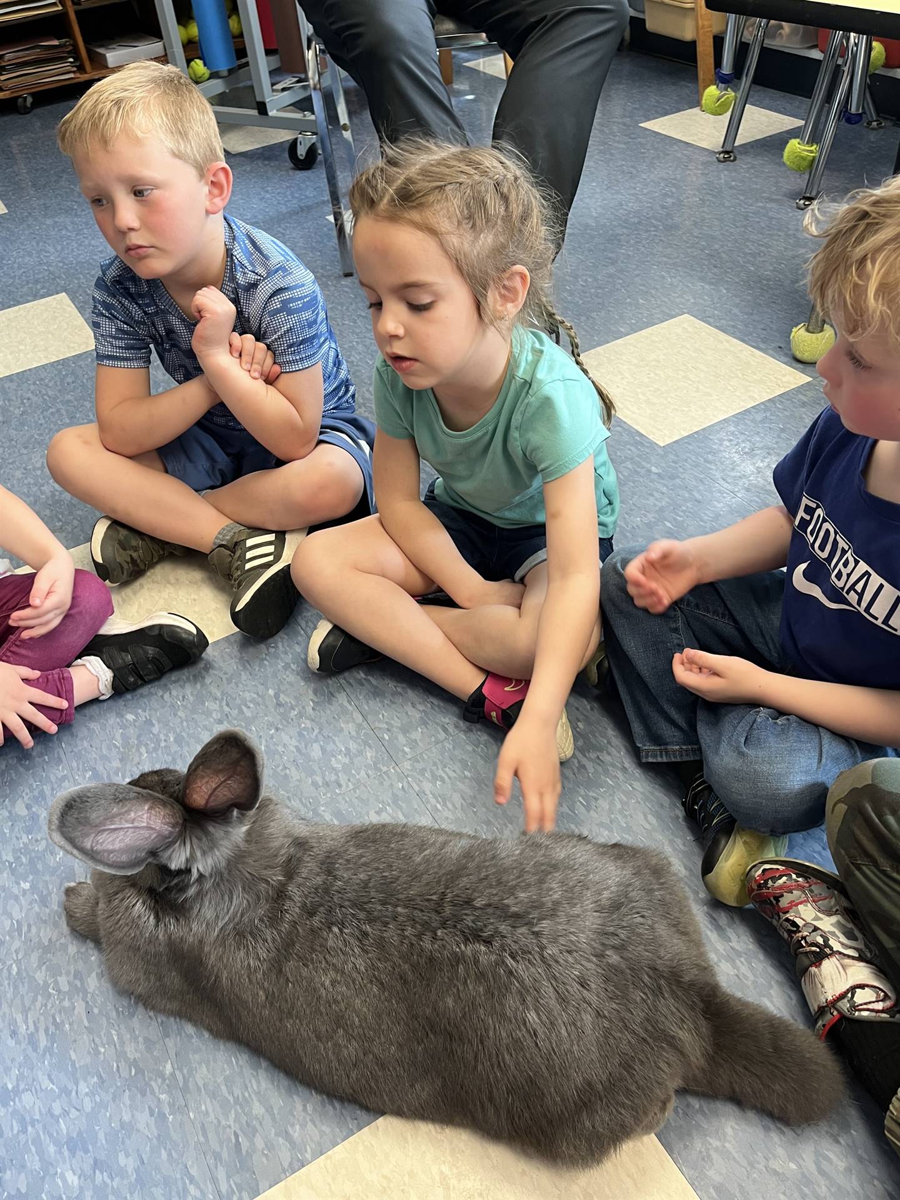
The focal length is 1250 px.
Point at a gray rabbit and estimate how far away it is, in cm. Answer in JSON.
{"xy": [427, 964], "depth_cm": 106.2}
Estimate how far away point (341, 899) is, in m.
1.107
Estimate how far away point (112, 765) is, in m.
1.425
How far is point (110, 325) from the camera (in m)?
1.586
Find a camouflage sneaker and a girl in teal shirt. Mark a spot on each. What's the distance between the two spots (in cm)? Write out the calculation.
Camouflage sneaker: pixel (257, 580), depth ≈ 154.9 cm
Girl in teal shirt: pixel (479, 454), depth ≈ 140.7 cm
Gap in the image plane ≈ 30.5 cm
Depth gap = 154.9 - 140.7 = 14.2 cm
Total distance = sqrt(gap in the image plane^2 + depth gap^2) = sqrt(30.5^2 + 14.2^2) = 33.6 cm
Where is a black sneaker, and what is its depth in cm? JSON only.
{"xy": [726, 845], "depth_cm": 125.5}
